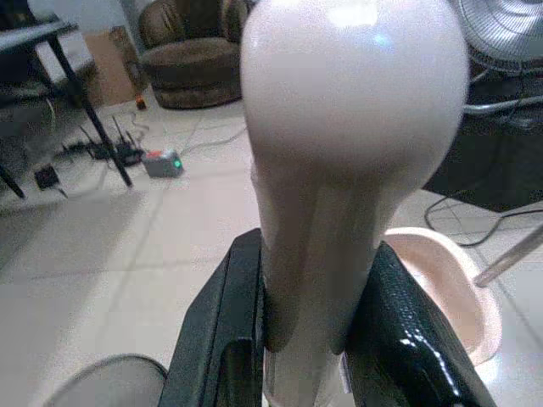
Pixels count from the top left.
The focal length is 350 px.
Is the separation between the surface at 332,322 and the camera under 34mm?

no

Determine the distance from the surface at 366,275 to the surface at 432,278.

598mm

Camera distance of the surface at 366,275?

63mm

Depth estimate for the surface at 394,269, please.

69mm

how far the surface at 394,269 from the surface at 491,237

1045mm

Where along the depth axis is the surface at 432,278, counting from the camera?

590mm

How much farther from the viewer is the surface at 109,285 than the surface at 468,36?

160mm

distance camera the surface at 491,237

935mm

